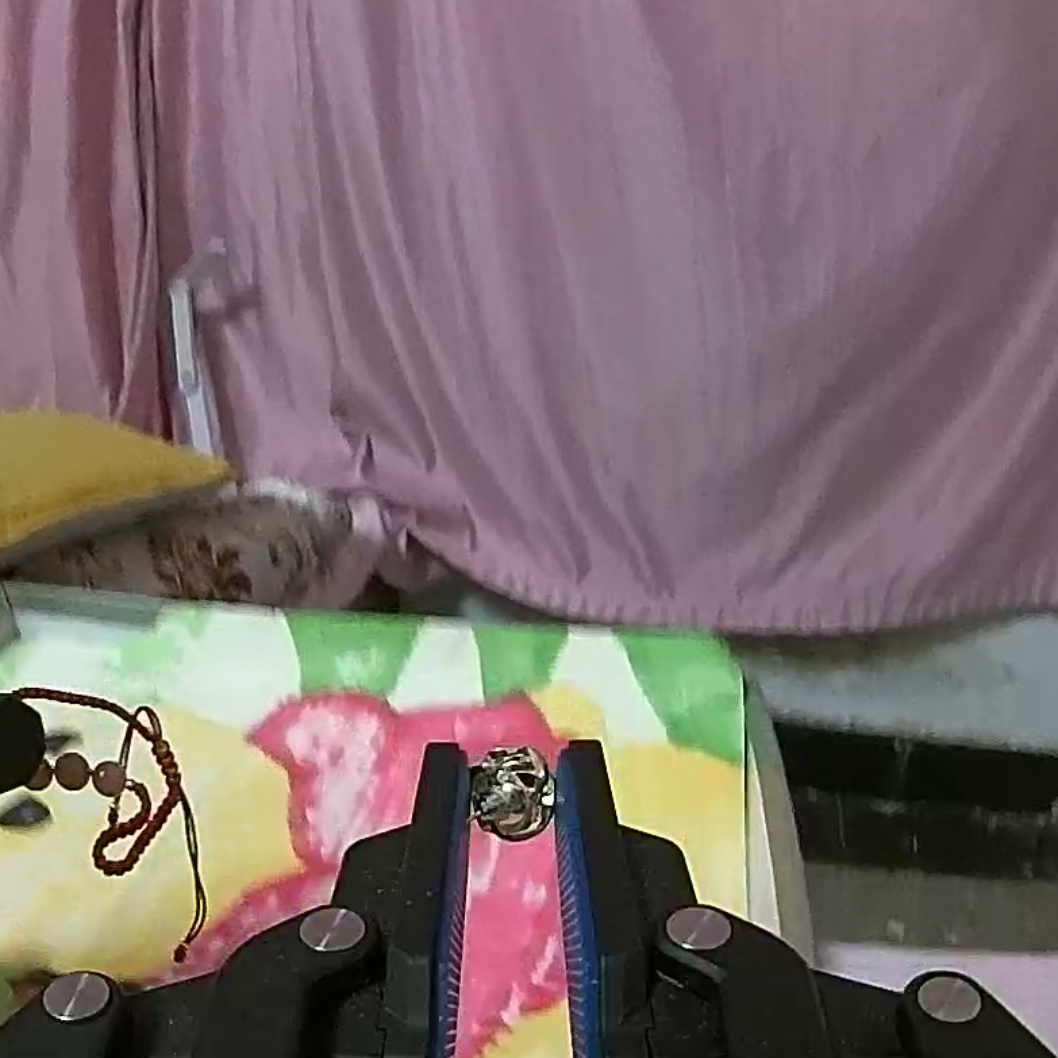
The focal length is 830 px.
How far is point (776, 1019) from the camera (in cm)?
6.3
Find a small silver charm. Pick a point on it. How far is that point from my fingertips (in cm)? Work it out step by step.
Where the fingertips would meet: at (506, 786), depth ≈ 12.9 cm
Small silver charm: at (511, 783), depth ≈ 12.1 cm
Ahead = object depth - fingertip depth = 12.1 - 12.9 = -0.8 cm
Right of the fingertips ≈ 0.1 cm
Down from the fingertips ≈ -0.3 cm
Straight-line distance = sqrt(ahead^2 + right^2 + down^2) = sqrt((-0.8)^2 + 0.1^2 + (-0.3)^2) = 0.9 cm
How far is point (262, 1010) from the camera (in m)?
0.065
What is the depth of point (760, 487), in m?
1.161
